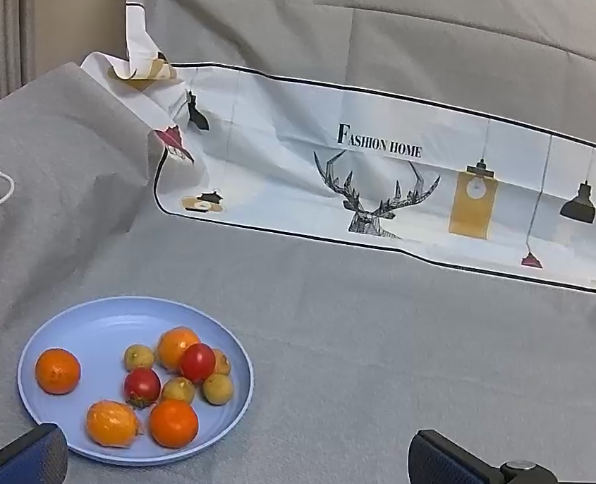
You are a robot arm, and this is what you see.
(1) the depth at the spot at pixel (477, 132)? Report lengths in cm. Round it. Just the number.
Solution: 72
(2) does the spot at pixel (19, 108) sit further than 90 cm away from the lens
Answer yes or no.
Solution: No.
(3) How far away from the viewer does the spot at pixel (212, 116) sit? Report lengths in cm. Round it. Just the number.
Solution: 76
(4) how far away is the spot at pixel (83, 94) from the camera in this shot
Report lengths in cm. Round it. Just the number.
Solution: 55
(5) Where along the depth axis is the spot at pixel (441, 286), counting from the camera? Report lengths in cm. Round it. Just the number.
Solution: 64
(6) The spot at pixel (141, 405) — depth? Report lengths in cm. Round it. Just the number.
Solution: 39
(7) Compute the depth of the spot at pixel (253, 198) in camera coordinates. Report lengths in cm. Round it. Just the number.
Solution: 77
